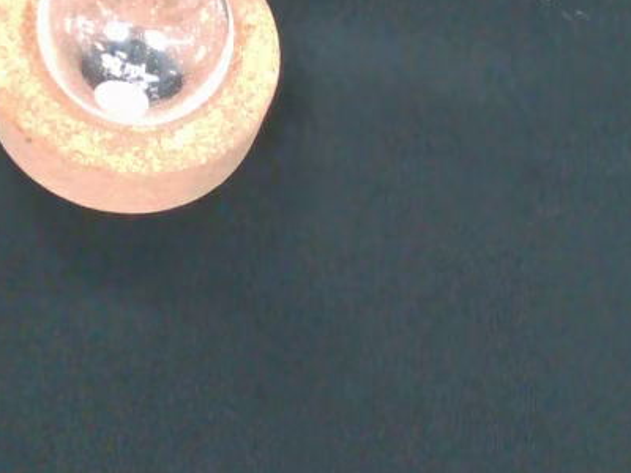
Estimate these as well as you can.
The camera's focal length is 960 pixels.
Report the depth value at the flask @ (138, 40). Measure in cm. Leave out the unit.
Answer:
23.6
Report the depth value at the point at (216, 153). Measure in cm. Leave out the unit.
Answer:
25.4
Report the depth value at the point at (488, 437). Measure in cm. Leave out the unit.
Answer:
27.7
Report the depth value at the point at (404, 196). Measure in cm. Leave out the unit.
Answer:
29.4
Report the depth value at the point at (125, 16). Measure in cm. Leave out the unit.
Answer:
23.1
